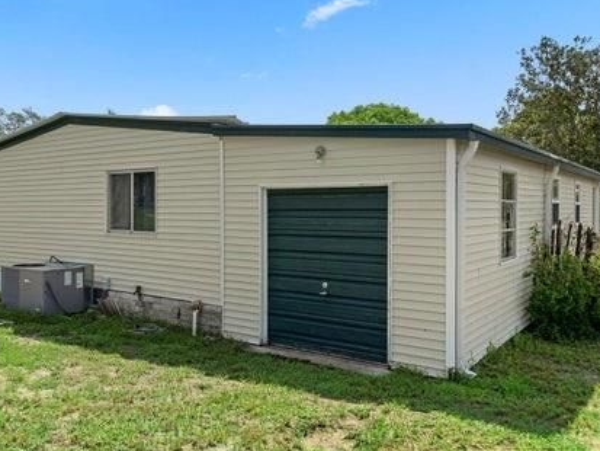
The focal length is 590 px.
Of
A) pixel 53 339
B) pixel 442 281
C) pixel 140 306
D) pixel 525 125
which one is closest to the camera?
pixel 442 281

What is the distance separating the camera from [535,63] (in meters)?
26.0

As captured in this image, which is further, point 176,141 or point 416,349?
point 176,141

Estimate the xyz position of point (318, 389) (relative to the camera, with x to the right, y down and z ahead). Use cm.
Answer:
(17, 162, 602)

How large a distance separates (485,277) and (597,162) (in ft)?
64.2

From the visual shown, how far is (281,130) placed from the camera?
7478mm

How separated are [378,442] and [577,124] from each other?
23374 mm

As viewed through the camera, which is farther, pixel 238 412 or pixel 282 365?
pixel 282 365

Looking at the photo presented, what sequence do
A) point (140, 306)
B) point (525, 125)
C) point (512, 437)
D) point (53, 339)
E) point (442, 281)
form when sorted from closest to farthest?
point (512, 437) → point (442, 281) → point (53, 339) → point (140, 306) → point (525, 125)

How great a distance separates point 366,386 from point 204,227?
3.53 m

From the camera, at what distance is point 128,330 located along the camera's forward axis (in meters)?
8.55

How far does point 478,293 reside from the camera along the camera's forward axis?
285 inches

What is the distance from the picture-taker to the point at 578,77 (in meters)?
25.1

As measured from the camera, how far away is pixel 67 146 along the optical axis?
33.9ft

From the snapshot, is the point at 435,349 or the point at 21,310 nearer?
the point at 435,349

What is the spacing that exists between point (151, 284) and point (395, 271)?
4228 millimetres

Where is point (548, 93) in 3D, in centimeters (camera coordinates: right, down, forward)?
(1013, -545, 2533)

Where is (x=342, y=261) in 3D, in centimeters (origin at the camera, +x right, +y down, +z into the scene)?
(49, 43, 730)

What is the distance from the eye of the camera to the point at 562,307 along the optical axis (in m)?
8.94

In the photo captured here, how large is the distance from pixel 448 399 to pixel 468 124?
8.90 ft

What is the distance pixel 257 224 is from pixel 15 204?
245 inches

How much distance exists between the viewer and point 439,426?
509cm

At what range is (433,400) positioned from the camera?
228 inches
